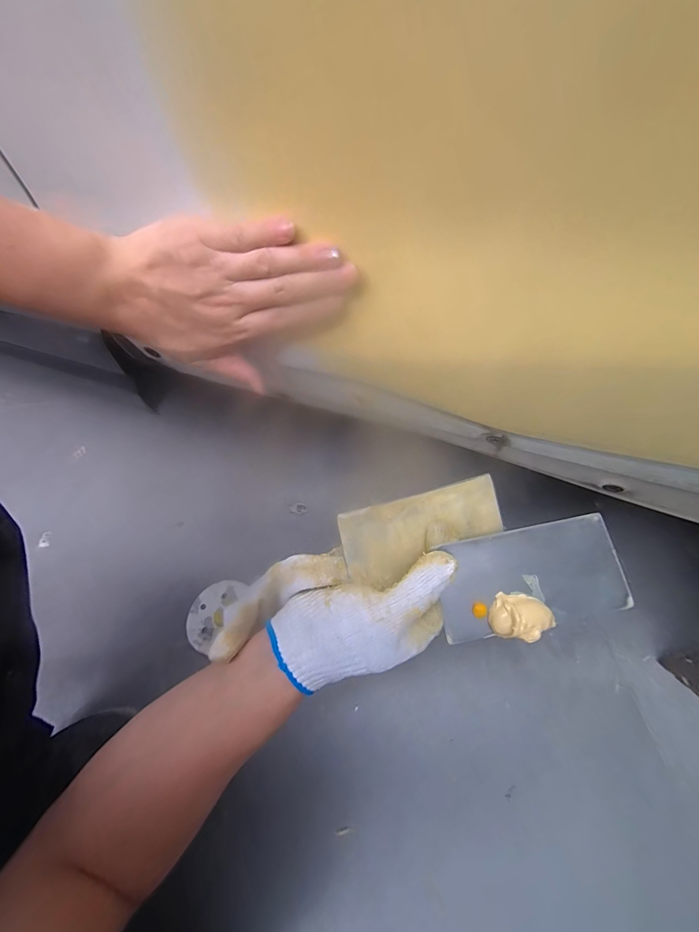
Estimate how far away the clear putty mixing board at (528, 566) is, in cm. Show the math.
Opposite edges: (440, 599), (620, 563)
True span ≈ 13.6 cm
Span in pixels = √((620 − 440)² + (599 − 563)²) = 184 px
Focal length ≈ 370 px
Distance = focal length × true span / span in pixels = 370 × 13.6 / 184 = 27.3 cm
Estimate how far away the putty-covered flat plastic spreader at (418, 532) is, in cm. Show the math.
Opposite edges: (344, 558), (501, 514)
True span ≈ 12.6 cm
Span in pixels = √((501 − 344)² + (558 − 514)²) = 163 px
Distance = focal length × true span / span in pixels = 370 × 12.6 / 163 = 28.6 cm
